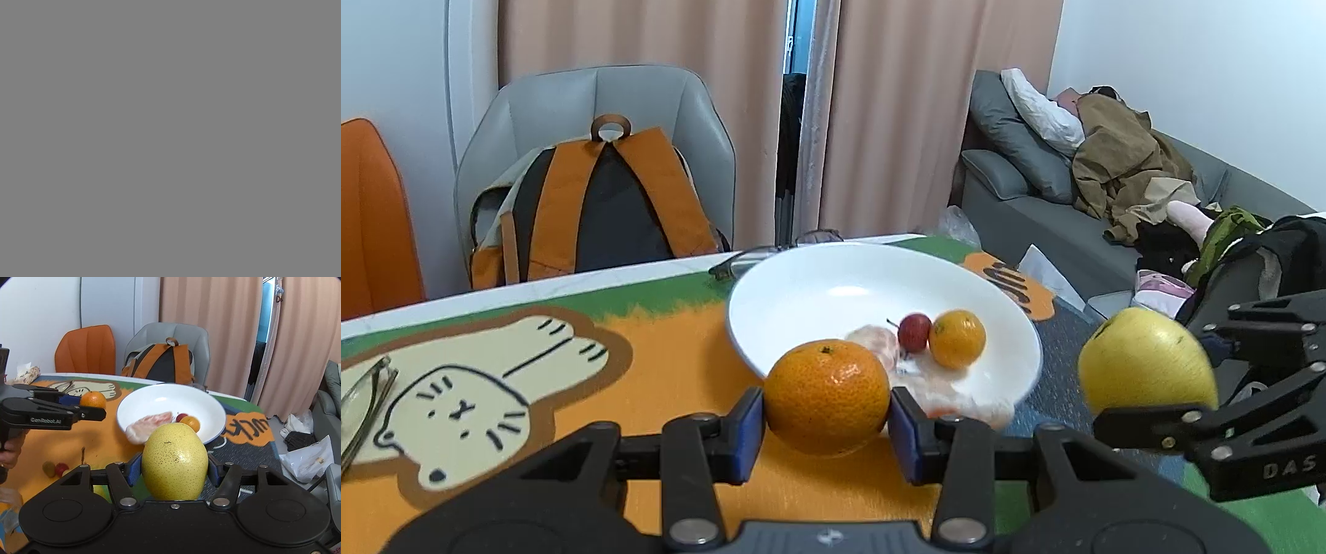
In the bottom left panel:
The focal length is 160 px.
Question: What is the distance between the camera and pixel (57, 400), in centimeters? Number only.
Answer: 18.5

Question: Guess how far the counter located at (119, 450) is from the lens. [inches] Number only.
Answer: 10.1

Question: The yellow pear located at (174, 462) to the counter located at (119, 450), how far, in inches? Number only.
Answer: 7.2

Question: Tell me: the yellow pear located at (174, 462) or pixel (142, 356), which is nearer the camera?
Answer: yellow pear located at (174, 462)

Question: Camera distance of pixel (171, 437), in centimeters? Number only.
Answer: 11.5

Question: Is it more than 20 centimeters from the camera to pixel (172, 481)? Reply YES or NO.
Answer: NO

